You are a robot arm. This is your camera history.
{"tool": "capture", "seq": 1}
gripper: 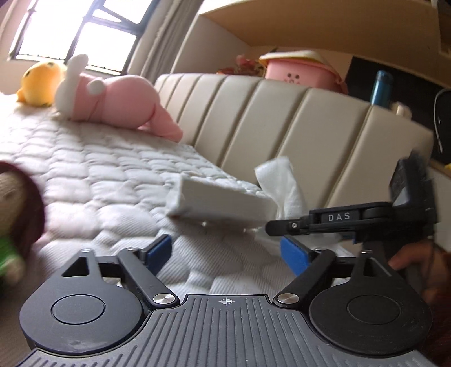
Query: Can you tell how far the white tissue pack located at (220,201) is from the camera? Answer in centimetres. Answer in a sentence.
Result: The estimated depth of the white tissue pack located at (220,201) from the camera is 23.8 centimeters.
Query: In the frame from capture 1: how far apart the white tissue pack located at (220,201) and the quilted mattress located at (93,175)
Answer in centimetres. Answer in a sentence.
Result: The 3D distance between the white tissue pack located at (220,201) and the quilted mattress located at (93,175) comes to 22.0 centimeters.
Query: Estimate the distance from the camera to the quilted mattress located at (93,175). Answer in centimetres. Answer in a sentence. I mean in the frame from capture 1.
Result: The depth of the quilted mattress located at (93,175) is 29.5 centimeters.
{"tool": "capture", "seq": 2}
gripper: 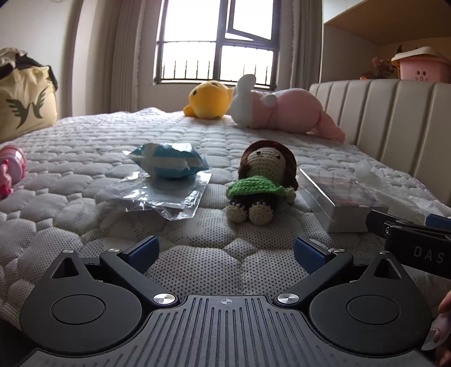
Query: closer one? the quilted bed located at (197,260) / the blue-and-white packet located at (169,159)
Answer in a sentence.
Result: Of the quilted bed located at (197,260) and the blue-and-white packet located at (169,159), the lower depth value goes to the quilted bed.
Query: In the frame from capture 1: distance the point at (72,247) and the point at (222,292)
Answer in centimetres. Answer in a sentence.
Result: The real-world distance between the point at (72,247) and the point at (222,292) is approximately 14.6 centimeters.
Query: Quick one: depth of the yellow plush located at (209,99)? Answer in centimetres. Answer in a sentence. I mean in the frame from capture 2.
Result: The camera depth at the yellow plush located at (209,99) is 99.2 centimeters.
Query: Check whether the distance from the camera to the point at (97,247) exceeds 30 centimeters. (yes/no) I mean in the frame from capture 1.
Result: No
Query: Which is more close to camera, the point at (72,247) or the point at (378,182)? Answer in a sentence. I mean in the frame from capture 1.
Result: Comparing how far the point at (72,247) and the point at (378,182) are from the camera, the nearer is the point at (72,247).
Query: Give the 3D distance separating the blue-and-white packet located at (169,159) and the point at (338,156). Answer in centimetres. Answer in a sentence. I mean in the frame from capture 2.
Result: The blue-and-white packet located at (169,159) and the point at (338,156) are 49.5 centimeters apart.
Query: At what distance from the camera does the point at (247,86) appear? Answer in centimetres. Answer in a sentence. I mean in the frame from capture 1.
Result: The point at (247,86) has a depth from the camera of 66.7 centimeters.
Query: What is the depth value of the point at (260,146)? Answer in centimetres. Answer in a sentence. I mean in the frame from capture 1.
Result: The picture puts the point at (260,146) at a depth of 60.1 centimeters.
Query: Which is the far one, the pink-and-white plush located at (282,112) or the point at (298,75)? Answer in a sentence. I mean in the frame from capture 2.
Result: As for the pink-and-white plush located at (282,112) and the point at (298,75), the farther away is the point at (298,75).
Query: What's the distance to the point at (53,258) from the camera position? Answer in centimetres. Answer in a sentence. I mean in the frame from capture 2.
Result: The point at (53,258) lies at roughly 13.1 centimeters from the camera.
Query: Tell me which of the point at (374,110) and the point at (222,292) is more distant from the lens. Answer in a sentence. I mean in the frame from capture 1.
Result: Between the point at (374,110) and the point at (222,292), the object deeper in the scene is the point at (374,110).
